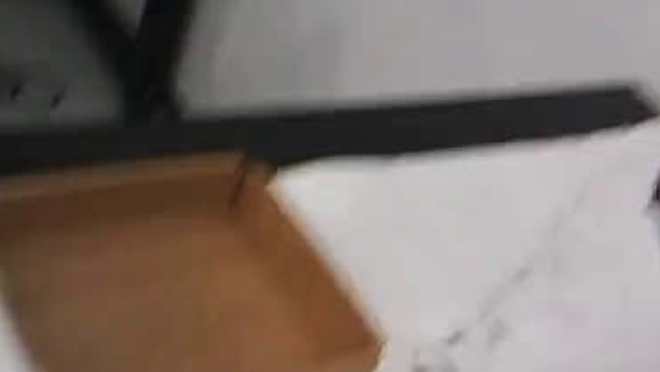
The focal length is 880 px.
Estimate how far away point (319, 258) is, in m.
0.47
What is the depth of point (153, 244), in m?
0.45
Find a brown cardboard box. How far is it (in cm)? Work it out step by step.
Pixel: (175, 307)
Edge pixels: (19, 332), (305, 240)
Size in pixels = sqrt((305 - 19)^2 + (332 - 240)^2) = 300 px
Actual size: about 15.7 cm
Distance = focal length * actual size / size in pixels = 880 * 15.7 / 300 = 46.1 cm
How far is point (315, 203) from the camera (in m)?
0.51
